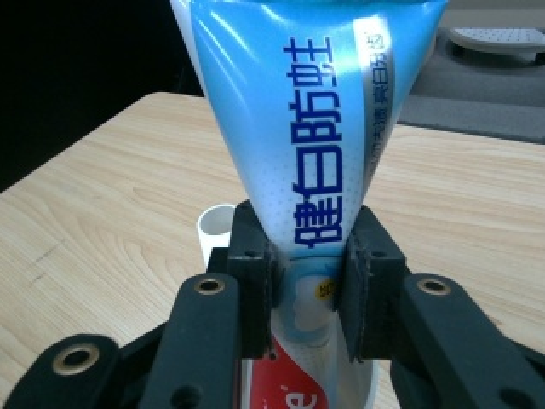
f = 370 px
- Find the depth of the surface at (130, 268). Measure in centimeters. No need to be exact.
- 29 centimeters from the camera.
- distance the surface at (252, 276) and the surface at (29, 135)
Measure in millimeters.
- 1297 millimeters
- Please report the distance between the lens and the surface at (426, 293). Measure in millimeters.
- The surface at (426, 293) sits about 69 millimeters away.
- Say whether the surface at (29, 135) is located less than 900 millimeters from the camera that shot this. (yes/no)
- no
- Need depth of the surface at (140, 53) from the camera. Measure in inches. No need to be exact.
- 55 inches.
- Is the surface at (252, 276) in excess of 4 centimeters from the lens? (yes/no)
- yes
